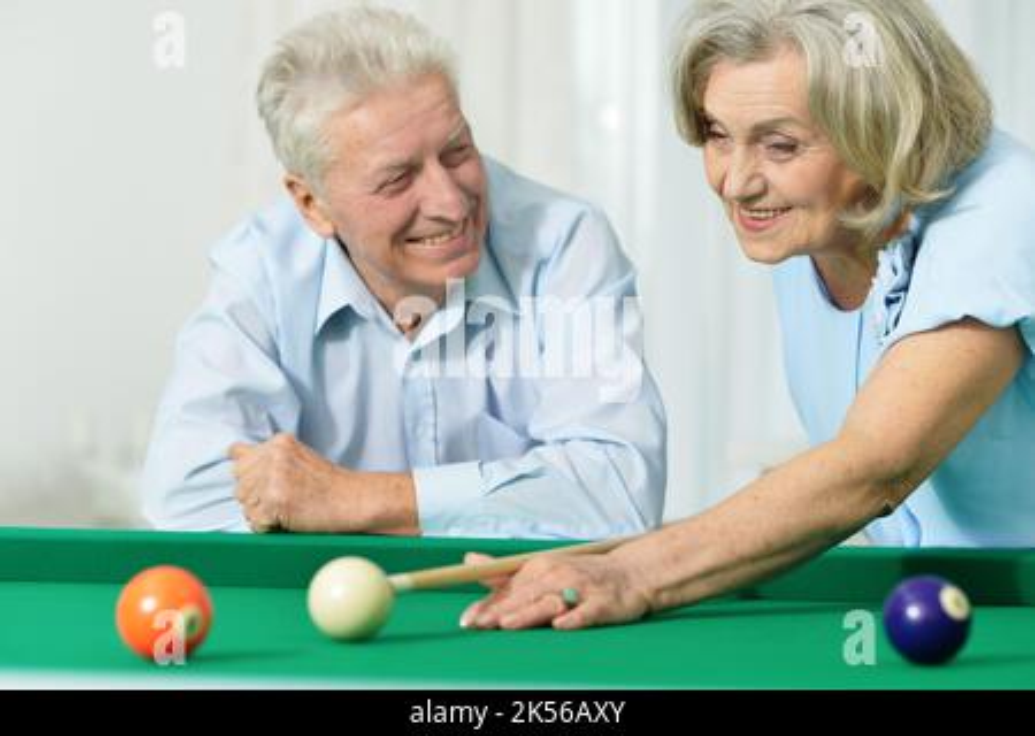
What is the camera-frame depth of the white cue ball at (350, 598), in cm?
206.8
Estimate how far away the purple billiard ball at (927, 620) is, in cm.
200.8
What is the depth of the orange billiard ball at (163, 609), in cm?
201.2
